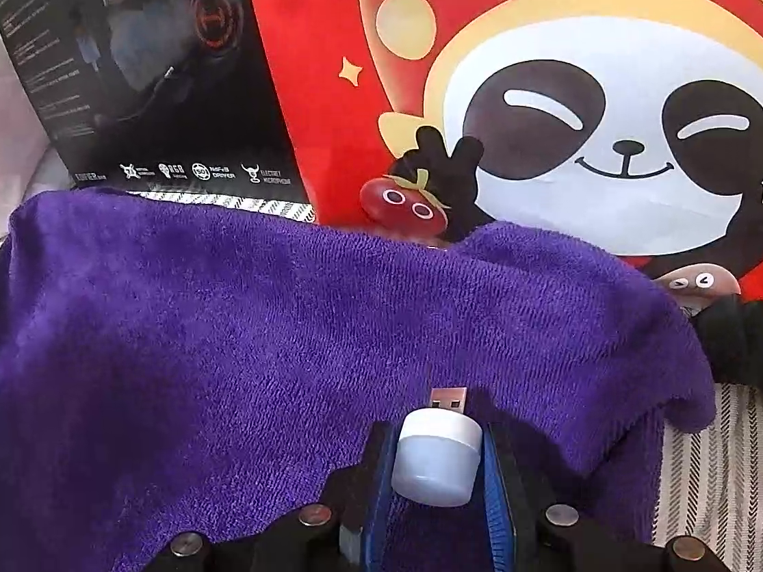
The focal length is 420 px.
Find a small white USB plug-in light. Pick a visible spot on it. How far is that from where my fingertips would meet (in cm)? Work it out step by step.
Where the fingertips would meet: at (442, 444), depth ≈ 12.9 cm
Small white USB plug-in light: at (434, 457), depth ≈ 10.5 cm
Forward = object depth - fingertip depth = 10.5 - 12.9 = -2.4 cm
Right of the fingertips ≈ -0.2 cm
Down from the fingertips ≈ -0.3 cm
Total distance = sqrt(forward^2 + right^2 + down^2) = sqrt((-2.4)^2 + (-0.2)^2 + (-0.3)^2) = 2.4 cm
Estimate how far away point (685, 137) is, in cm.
9.4
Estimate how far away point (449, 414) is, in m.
0.11
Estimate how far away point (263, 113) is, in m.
0.14
